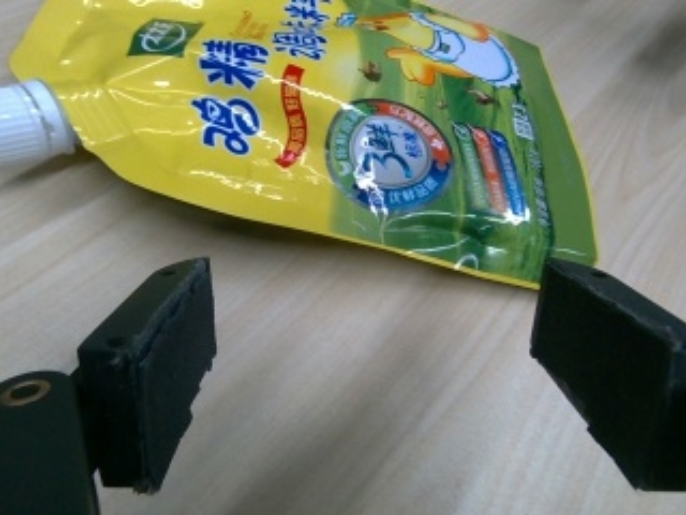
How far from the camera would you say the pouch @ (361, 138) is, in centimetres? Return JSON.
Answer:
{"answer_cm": 15.1}
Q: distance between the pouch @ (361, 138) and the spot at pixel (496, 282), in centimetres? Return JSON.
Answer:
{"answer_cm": 6.7}
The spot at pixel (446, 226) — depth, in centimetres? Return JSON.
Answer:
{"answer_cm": 14.7}
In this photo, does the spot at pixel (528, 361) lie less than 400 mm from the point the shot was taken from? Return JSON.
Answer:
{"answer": true}
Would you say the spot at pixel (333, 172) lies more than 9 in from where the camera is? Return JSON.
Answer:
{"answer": false}
